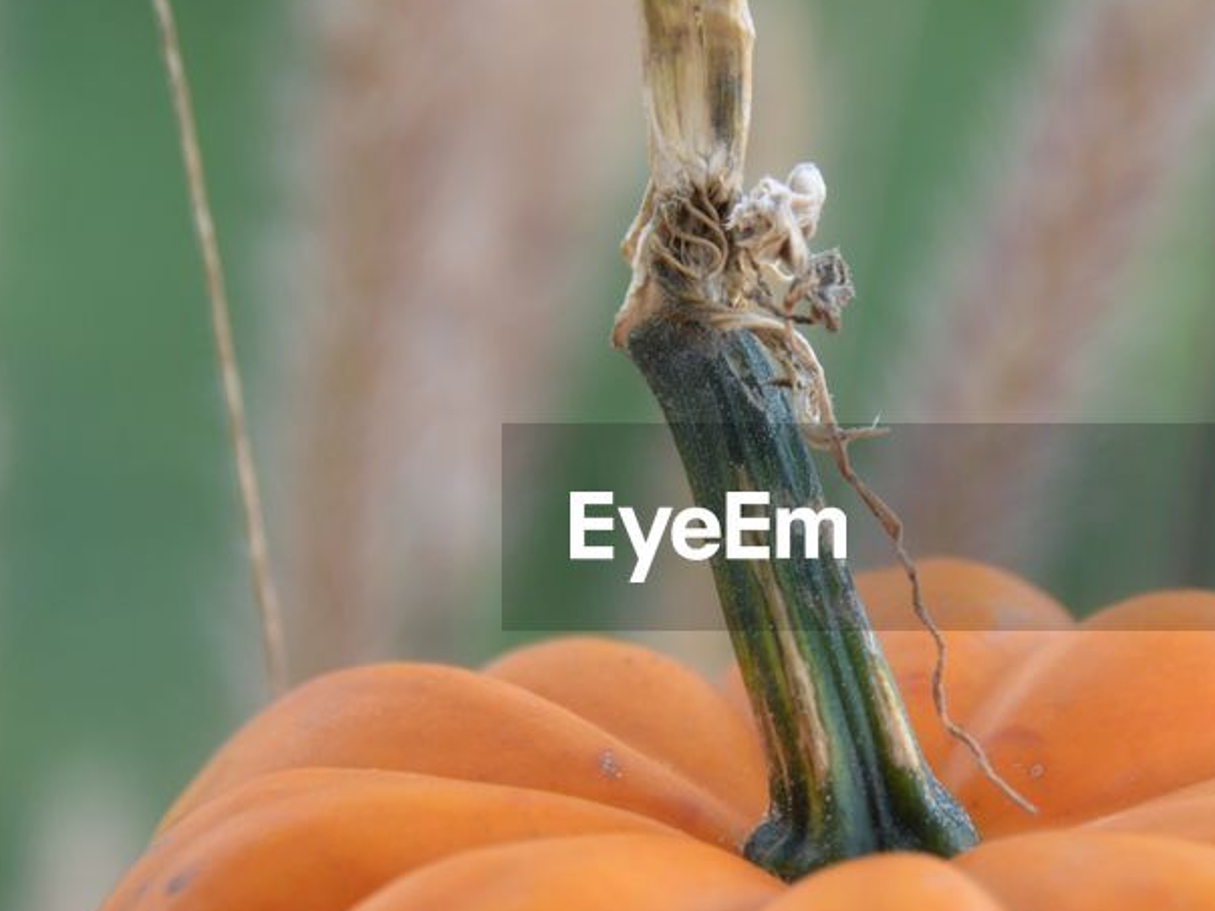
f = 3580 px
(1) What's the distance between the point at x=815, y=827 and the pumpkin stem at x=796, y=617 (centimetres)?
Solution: 1.0 centimeters.
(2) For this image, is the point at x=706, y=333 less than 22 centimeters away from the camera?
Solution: Yes.
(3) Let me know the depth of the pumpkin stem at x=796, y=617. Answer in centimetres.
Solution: 16.3 centimeters.
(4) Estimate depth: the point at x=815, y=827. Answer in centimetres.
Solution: 16.3 centimeters.
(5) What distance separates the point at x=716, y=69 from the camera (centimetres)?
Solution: 16.1 centimeters.
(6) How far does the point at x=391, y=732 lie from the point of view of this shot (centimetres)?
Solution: 17.4 centimeters.
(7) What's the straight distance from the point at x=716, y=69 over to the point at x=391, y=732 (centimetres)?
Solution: 3.7 centimeters.
